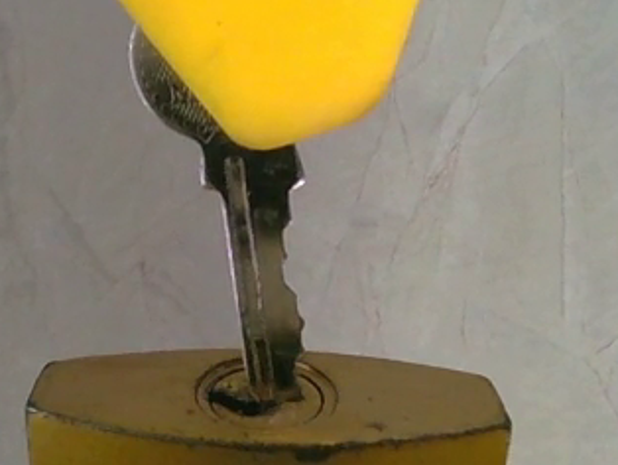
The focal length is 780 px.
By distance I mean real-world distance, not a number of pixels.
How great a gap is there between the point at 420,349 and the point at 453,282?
0.031 metres

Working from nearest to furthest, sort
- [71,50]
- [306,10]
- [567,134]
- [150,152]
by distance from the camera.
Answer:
[306,10], [567,134], [150,152], [71,50]

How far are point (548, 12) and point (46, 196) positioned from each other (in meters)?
0.250

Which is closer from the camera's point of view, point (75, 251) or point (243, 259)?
point (243, 259)

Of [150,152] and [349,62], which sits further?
[150,152]

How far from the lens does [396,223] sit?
1.087 feet

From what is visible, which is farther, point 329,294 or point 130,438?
point 329,294

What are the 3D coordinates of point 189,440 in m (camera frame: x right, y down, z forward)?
(-0.011, 0.019, 0.069)

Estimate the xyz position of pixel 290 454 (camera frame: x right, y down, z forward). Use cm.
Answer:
(-0.2, 2.0, 6.9)

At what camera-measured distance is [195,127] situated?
0.241 feet

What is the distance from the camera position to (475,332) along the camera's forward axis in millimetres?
315

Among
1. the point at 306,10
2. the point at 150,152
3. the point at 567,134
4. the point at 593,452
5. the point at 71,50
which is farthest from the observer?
the point at 71,50

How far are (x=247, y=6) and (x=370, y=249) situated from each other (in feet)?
0.909

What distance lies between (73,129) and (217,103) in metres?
0.341

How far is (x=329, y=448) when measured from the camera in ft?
0.226

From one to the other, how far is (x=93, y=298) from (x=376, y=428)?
1.031 ft

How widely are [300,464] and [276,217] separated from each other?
2.3 centimetres

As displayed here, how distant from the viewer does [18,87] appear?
0.400 metres

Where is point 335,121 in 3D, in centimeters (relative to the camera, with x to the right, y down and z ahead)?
(0.2, -1.0, 7.3)

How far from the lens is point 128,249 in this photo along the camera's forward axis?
0.365m

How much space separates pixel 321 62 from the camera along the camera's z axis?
6.5 cm

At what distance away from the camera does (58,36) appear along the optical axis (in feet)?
1.308

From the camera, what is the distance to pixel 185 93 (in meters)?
0.072
